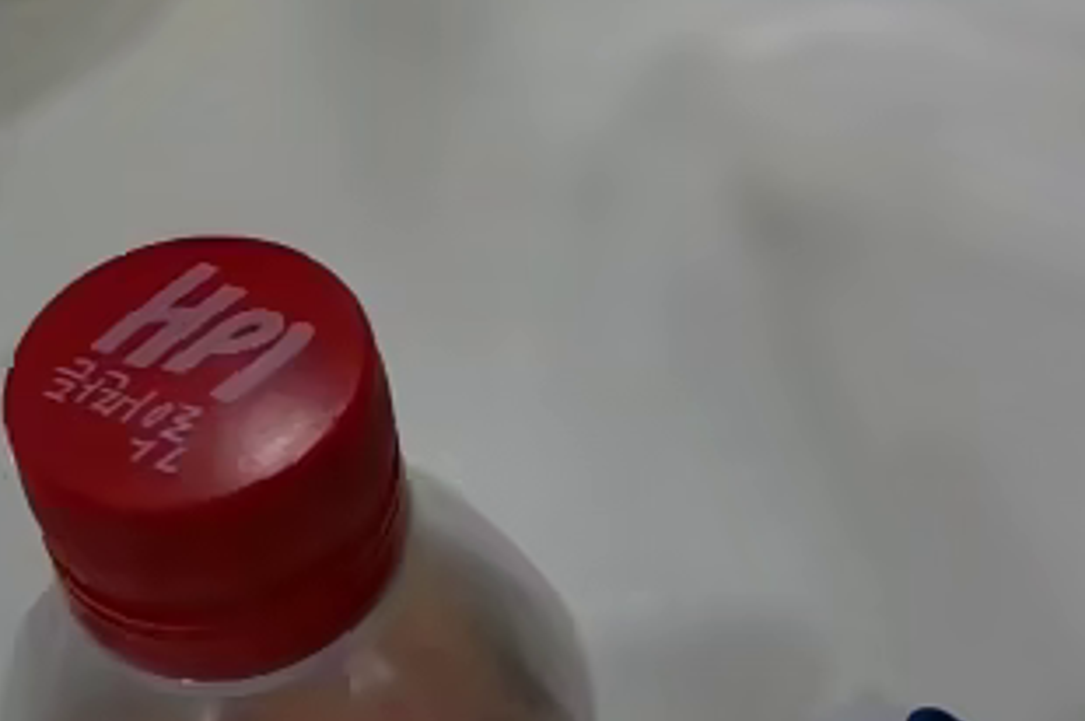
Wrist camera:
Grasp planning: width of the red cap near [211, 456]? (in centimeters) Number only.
2.8
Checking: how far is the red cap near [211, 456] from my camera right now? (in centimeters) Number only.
10.1
